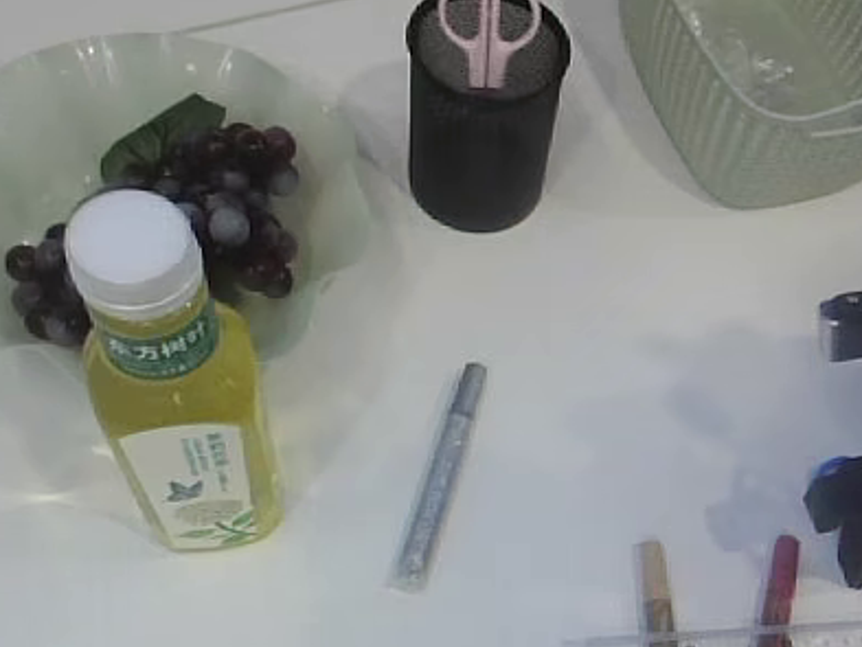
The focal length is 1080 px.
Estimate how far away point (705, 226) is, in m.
0.65
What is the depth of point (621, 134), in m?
0.67
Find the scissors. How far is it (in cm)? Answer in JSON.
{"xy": [490, 49], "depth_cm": 56.9}
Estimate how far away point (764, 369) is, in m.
0.61
